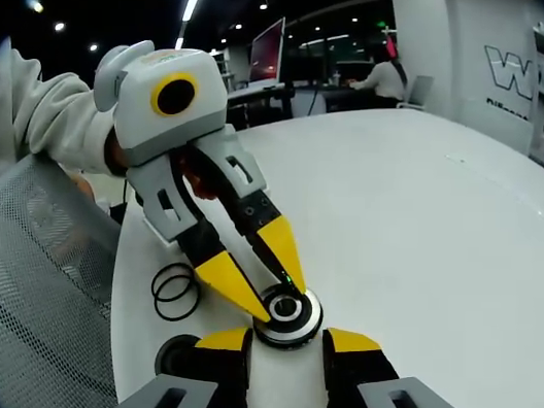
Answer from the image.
[request] Which is at a greater distance from the camera, the spot at (306, 83) or the spot at (195, 301)?
a: the spot at (195, 301) b: the spot at (306, 83)
[reply] b
[request] Which one is more in the foreground, the spot at (426, 147) or the spot at (463, 244)?
a: the spot at (426, 147) b: the spot at (463, 244)
[reply] b
[request] Seen from the camera, which is farther off, the spot at (111, 246) or the spot at (169, 347)?
a: the spot at (111, 246) b: the spot at (169, 347)
[reply] a
